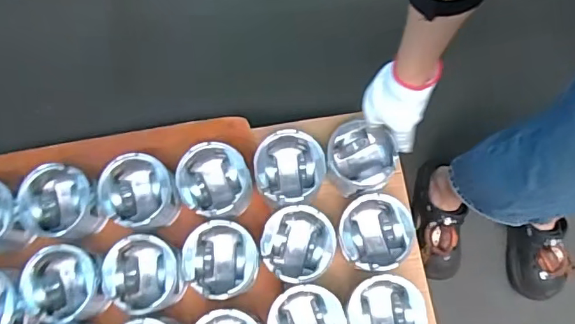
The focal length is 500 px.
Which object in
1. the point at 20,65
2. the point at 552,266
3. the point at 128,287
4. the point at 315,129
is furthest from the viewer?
the point at 20,65

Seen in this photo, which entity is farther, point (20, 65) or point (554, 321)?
point (20, 65)

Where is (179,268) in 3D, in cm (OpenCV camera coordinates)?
(-16.4, 16.1, 76.5)

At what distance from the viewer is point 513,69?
1728 mm

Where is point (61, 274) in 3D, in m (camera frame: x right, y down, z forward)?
(-0.353, 0.176, 0.787)

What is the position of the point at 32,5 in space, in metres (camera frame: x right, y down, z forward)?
(-0.864, -0.531, 1.710)

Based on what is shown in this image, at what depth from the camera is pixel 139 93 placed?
2.01 m

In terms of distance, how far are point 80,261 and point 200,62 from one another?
1365 millimetres

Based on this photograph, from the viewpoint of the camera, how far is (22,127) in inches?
74.38

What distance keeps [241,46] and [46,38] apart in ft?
2.31

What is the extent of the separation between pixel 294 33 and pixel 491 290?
124.0 cm

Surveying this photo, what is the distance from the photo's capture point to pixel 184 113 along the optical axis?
2.10 m

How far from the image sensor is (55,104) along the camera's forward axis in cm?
191.1

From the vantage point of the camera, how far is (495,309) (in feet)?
3.57

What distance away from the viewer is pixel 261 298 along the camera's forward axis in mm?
787

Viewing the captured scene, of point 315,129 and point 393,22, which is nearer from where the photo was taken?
point 315,129

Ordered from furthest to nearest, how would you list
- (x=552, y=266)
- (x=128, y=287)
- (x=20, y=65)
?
(x=20, y=65), (x=552, y=266), (x=128, y=287)

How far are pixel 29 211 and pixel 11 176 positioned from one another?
139 mm

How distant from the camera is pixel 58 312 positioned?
0.77 meters

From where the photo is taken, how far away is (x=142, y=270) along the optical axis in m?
0.78

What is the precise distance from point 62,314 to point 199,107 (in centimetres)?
142.3

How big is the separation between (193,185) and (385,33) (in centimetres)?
146.0
